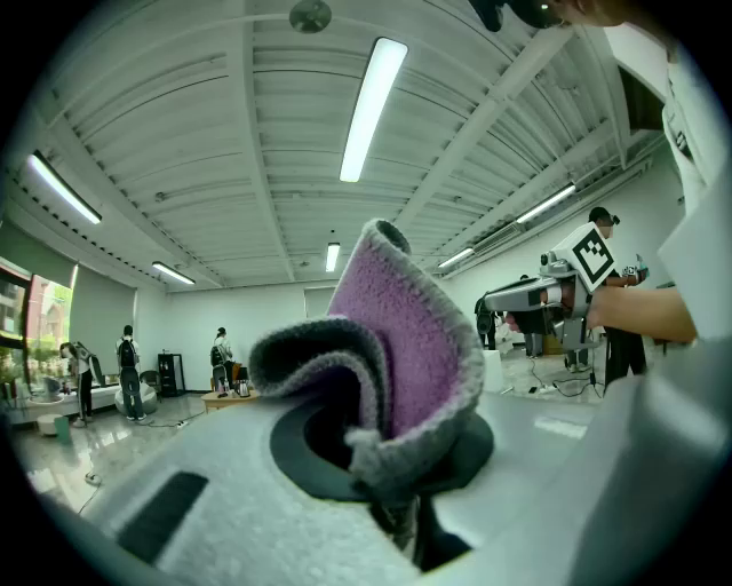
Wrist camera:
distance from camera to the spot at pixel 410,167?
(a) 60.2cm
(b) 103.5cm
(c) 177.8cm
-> (c) 177.8cm
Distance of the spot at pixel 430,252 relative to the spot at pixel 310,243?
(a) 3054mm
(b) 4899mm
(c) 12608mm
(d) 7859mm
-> (a) 3054mm
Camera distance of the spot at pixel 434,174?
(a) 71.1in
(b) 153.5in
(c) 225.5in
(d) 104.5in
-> (a) 71.1in
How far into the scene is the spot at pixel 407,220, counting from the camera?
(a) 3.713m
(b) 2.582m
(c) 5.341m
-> (b) 2.582m
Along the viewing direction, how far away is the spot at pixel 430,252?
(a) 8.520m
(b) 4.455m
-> (b) 4.455m
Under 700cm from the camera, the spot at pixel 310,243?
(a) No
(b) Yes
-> (b) Yes
